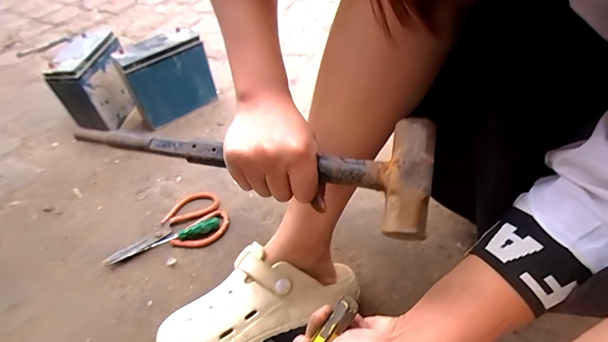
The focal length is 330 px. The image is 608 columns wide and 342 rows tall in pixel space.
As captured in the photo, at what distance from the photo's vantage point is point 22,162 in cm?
74.2

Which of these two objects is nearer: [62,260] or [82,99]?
[62,260]

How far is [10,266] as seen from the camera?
567mm

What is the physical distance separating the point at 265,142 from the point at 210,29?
99.6 centimetres

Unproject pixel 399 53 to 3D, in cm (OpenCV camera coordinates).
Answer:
(8.9, -10.9, 31.1)

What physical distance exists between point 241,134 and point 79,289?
0.426 m

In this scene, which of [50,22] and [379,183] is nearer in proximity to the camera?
[379,183]

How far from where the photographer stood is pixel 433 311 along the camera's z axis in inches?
11.44

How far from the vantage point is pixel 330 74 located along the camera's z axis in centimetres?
34.0

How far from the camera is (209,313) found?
0.374 m

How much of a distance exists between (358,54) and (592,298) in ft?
0.876

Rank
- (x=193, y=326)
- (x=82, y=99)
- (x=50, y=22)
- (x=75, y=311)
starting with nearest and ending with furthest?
1. (x=193, y=326)
2. (x=75, y=311)
3. (x=82, y=99)
4. (x=50, y=22)

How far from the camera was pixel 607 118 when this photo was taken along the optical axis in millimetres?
269

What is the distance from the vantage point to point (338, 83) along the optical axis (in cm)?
32.9

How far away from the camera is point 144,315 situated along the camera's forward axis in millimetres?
492

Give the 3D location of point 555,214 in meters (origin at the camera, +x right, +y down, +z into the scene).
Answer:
(0.207, 0.036, 0.275)

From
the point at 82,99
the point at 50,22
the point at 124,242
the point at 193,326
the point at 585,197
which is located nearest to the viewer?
the point at 585,197

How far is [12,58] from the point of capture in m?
1.053

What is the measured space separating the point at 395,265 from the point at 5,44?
4.542 ft

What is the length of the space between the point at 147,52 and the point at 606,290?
77.4 centimetres

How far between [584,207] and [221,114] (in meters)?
0.709

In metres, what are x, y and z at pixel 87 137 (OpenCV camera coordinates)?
(-0.231, -0.036, 0.357)

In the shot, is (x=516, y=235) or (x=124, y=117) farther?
(x=124, y=117)
